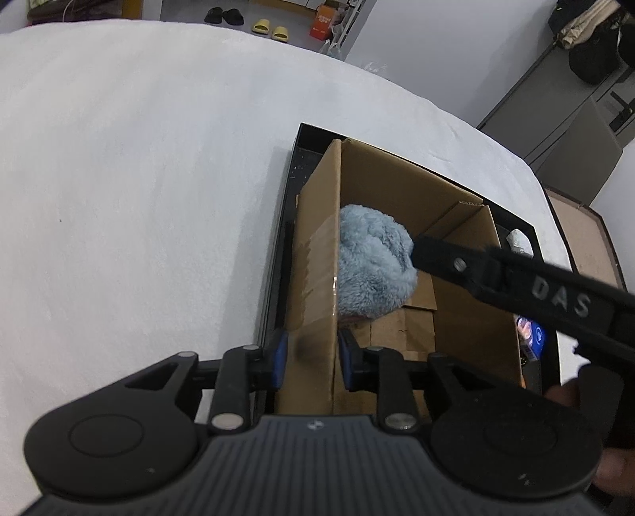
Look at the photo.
Q: Give me the depth of the surface at (273,216). Round it. Say it as you would aloud.
A: Twenty-seven centimetres.
Q: Quick one: the surface at (104,297) nearer the lens than the surface at (522,333)?
A: Yes.
Q: Checking: how far is the surface at (223,16) from my camera right now? Round it. Say it as you would aloud.
A: One hundred thirty-four centimetres.
Q: Compare the depth of the surface at (435,64) and the surface at (511,274). Which is farther?
A: The surface at (435,64).
